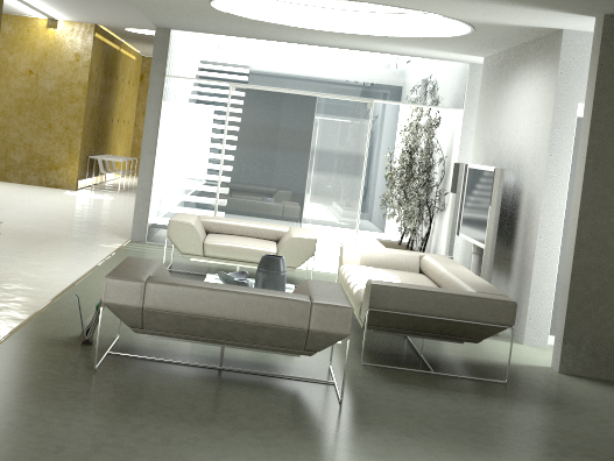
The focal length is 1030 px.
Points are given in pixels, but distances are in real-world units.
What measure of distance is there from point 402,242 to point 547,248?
7140 mm

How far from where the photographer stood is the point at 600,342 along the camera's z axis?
809 cm

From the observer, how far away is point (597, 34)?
7990 mm

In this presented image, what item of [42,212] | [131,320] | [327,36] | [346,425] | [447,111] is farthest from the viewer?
[42,212]

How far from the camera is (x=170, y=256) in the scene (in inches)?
465

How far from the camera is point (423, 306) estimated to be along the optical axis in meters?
7.35

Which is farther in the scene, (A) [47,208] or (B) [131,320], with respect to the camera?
(A) [47,208]

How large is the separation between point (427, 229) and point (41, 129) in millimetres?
8759

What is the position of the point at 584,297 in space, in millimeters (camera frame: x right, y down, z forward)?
(2053, 488, 8056)

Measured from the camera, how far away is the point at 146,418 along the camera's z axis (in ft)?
17.4

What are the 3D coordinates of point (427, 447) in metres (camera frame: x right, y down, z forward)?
(0.61, 1.12, 5.54)

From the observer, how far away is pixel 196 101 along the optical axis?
12.8 m

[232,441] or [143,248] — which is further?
[143,248]

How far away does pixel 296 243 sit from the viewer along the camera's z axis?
402 inches

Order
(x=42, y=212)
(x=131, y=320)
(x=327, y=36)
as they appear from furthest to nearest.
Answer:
(x=42, y=212) → (x=327, y=36) → (x=131, y=320)

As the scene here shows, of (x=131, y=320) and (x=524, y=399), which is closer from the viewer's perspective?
(x=131, y=320)

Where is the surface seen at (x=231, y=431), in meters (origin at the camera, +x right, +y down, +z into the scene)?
(-0.39, 1.01, 5.30)

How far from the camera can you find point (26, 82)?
1965 centimetres

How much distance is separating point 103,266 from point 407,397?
4.68m

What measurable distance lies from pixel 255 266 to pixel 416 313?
3.13 m

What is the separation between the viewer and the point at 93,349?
21.8 feet

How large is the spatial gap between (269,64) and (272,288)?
15.9 feet

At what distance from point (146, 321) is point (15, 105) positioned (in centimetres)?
1463
